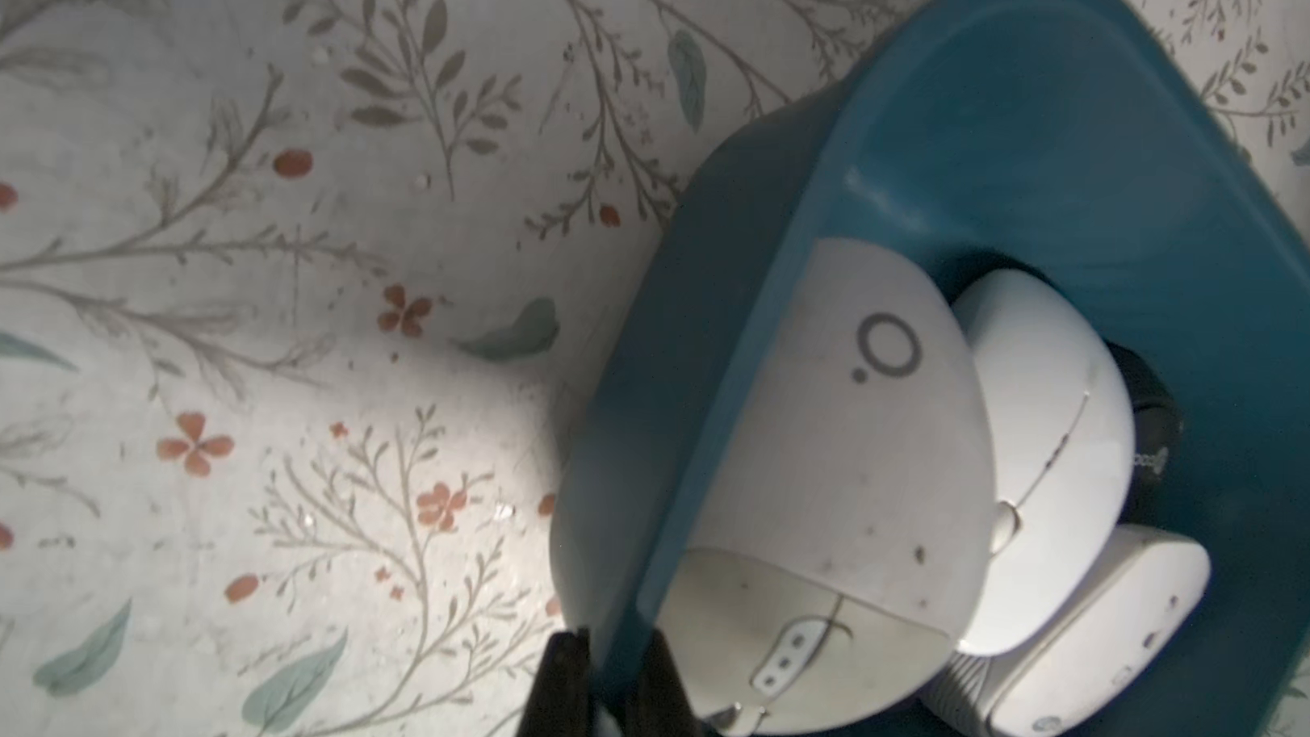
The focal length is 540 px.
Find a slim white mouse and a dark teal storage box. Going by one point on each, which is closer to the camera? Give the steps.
Slim white mouse: at (1010, 701), depth ≈ 16.9 cm
Dark teal storage box: at (1021, 136), depth ≈ 12.0 cm
Comparison: 12.0 < 16.9
Answer: dark teal storage box
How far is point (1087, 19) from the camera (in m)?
0.087
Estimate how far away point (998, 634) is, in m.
0.130
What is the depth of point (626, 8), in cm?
13.7
